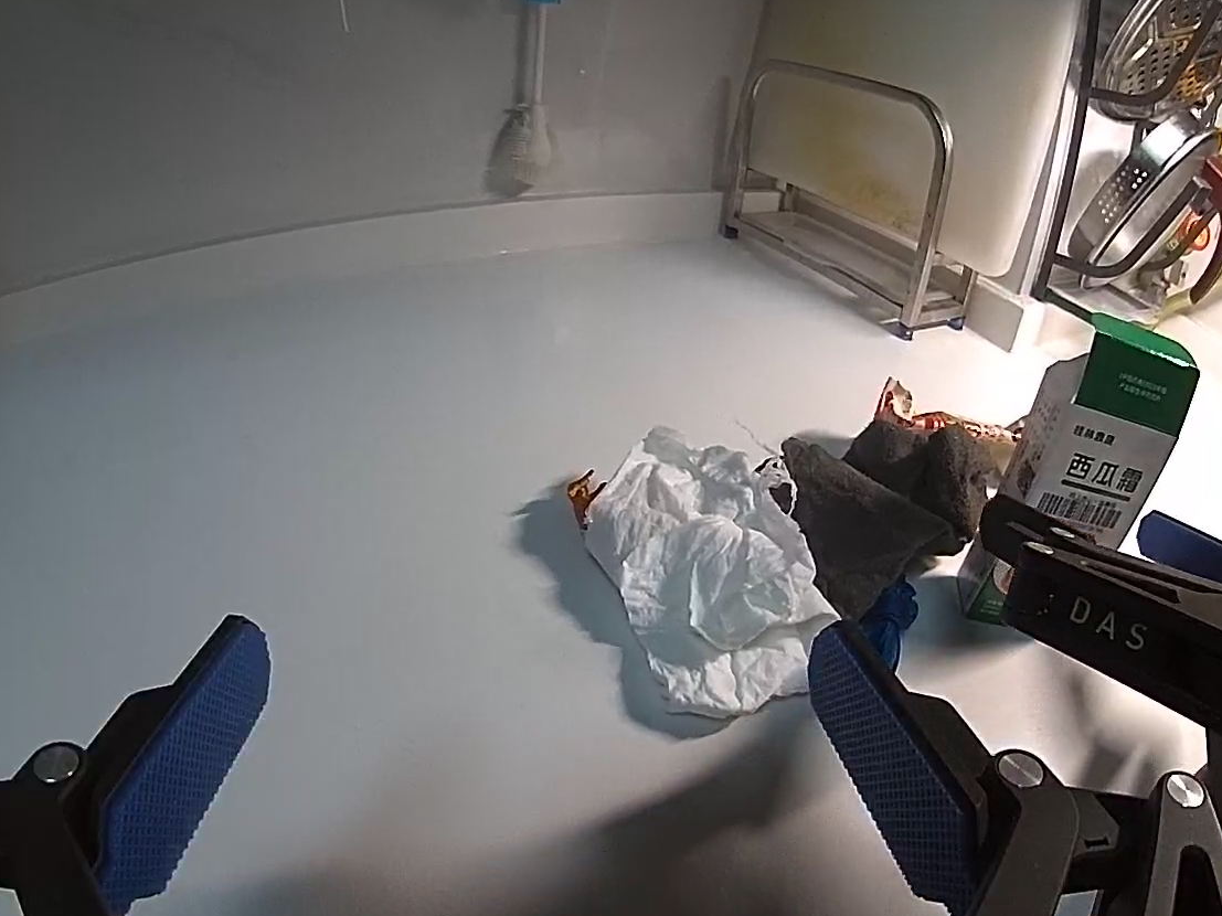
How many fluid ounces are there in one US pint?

16 fluid ounces

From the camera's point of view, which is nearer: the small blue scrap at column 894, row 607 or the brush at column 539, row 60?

the small blue scrap

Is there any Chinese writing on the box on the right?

Yes, there is.

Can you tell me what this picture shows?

A gripper with blue textured pads reaches over a white counter holding a crumpled white tissue, dark grey cloth-like material, some wrappers and a green and white box, with a cutting board in a metal rack behind them.

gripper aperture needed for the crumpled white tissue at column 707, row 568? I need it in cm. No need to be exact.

My estimate is 6 cm.

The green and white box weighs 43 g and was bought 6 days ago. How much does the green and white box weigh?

The green and white box weighs 43 g.

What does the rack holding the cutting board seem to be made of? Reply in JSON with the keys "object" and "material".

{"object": "cutting board rack", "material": "metal"}

